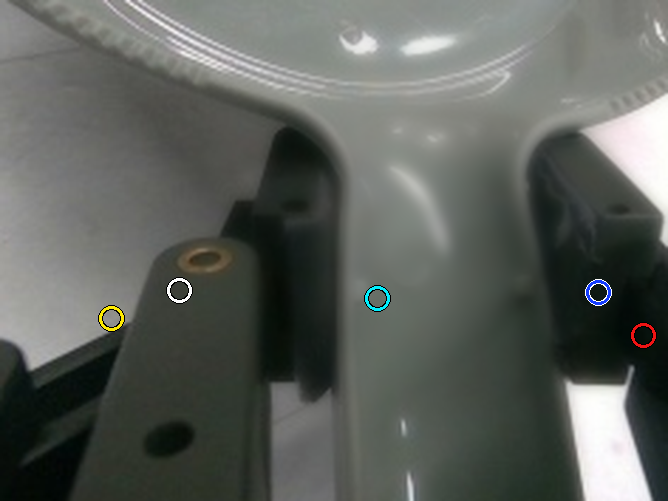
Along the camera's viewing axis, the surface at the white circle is 7cm out.
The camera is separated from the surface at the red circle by 7cm.
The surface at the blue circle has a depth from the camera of 7cm.
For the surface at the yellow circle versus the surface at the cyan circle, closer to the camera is the surface at the cyan circle.
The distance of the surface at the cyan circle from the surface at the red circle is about 3cm.
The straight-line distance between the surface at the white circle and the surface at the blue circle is 5cm.
